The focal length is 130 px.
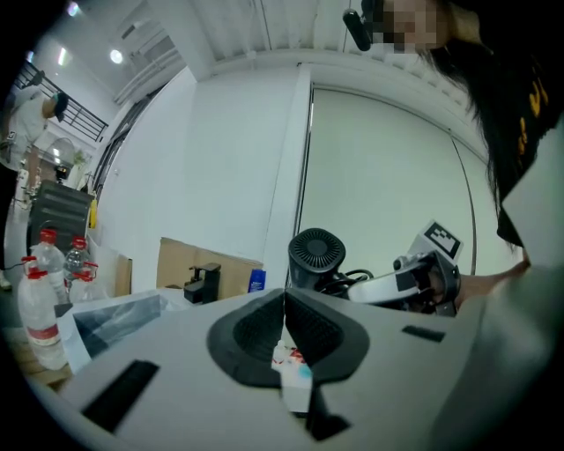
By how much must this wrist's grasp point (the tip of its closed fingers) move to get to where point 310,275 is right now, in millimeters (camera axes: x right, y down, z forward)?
(26, 10, 44)

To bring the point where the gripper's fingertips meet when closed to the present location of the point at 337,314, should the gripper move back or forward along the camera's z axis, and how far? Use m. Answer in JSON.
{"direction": "back", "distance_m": 0.052}

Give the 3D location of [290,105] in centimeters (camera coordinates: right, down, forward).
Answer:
(4.9, -73.5, 66.2)

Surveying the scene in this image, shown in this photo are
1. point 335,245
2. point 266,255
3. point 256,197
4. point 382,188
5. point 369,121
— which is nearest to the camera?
point 335,245

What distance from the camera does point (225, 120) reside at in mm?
693

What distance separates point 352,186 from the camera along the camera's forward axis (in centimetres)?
72.8

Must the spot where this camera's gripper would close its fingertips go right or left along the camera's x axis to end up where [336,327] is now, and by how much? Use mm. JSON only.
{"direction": "right", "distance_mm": 17}

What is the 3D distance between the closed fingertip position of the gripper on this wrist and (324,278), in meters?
0.066

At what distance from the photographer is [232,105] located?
28.46 inches

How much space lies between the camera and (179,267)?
1.728 feet

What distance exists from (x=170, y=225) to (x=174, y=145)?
611mm

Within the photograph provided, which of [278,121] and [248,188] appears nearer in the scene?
[248,188]

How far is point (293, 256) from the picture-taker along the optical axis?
0.543 feet

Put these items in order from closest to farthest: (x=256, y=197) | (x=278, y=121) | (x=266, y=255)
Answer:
(x=266, y=255) → (x=256, y=197) → (x=278, y=121)

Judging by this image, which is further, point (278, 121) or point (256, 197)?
point (278, 121)

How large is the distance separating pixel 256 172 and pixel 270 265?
0.415m

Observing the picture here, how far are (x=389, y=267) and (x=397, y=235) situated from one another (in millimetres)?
195

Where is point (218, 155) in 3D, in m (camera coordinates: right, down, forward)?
(-0.343, -0.369, 0.634)

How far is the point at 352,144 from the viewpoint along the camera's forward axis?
30.72 inches

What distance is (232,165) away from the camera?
60.9 cm

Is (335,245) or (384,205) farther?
(384,205)

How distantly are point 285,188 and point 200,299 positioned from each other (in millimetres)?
552

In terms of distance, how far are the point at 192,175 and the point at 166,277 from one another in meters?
0.558

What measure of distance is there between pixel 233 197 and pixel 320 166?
54.8 cm

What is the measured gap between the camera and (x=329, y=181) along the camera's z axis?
2.443 feet

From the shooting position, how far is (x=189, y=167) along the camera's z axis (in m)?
0.648

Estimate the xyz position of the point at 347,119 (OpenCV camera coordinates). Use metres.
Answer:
(0.516, -0.827, 0.829)
